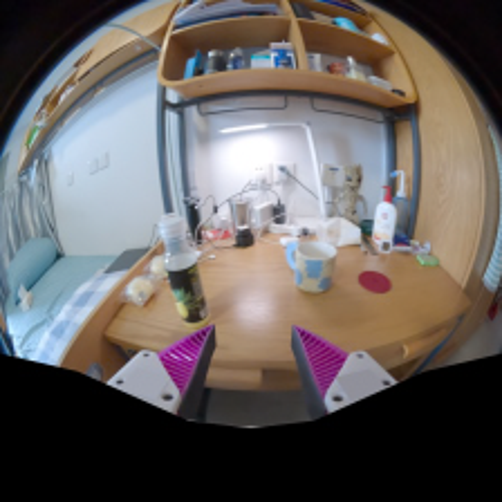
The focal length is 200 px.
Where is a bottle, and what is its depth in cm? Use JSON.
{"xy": [180, 254], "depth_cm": 28.1}
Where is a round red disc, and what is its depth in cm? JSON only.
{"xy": [373, 281], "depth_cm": 38.9}
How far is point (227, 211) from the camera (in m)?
0.761
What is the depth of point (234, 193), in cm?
75.3
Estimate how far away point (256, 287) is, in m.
0.412
